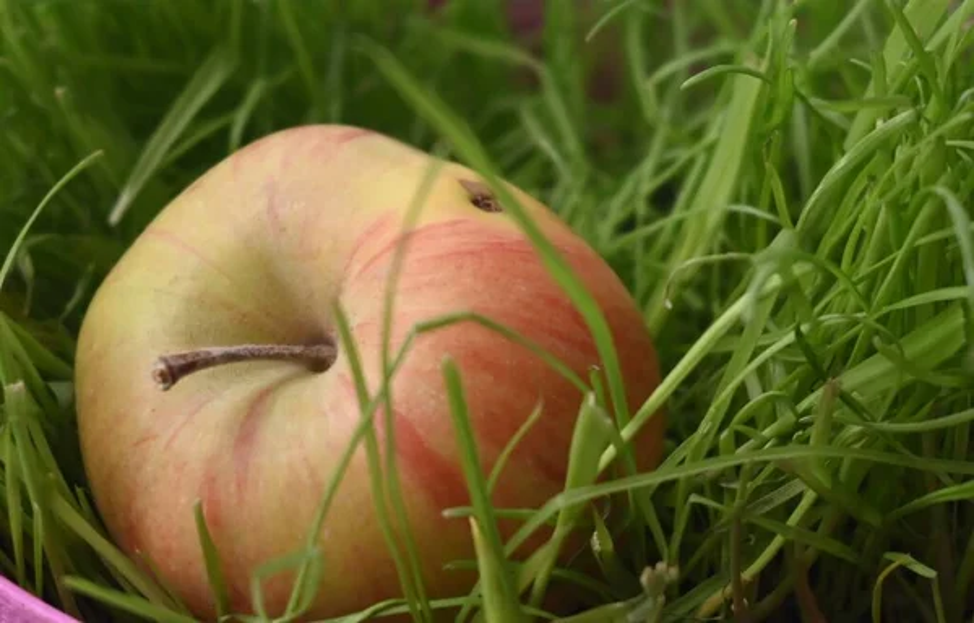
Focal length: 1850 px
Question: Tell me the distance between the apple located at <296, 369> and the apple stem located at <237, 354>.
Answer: 1.2 centimetres

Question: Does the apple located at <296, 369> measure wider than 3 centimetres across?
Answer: yep

